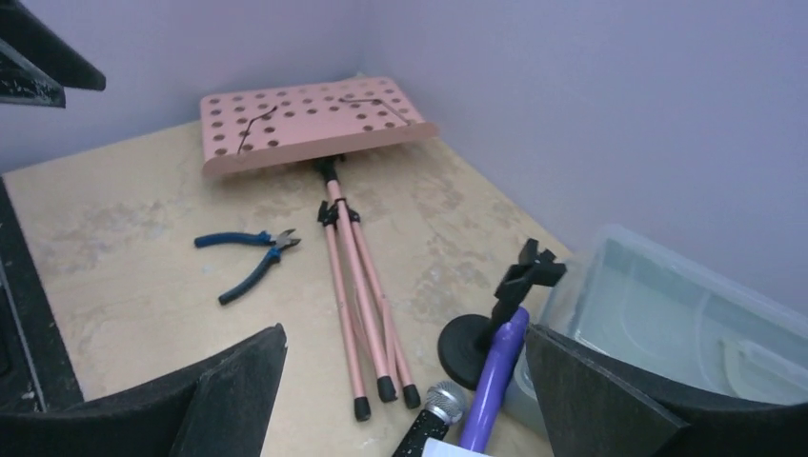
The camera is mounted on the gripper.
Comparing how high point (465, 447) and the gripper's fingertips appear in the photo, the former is lower.
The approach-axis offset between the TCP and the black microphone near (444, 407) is 14 centimeters.
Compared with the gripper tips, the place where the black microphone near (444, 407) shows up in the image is lower.
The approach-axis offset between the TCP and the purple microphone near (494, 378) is 17 centimeters.
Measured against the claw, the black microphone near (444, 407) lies right.
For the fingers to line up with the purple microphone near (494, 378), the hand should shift 11 centimeters to the right.
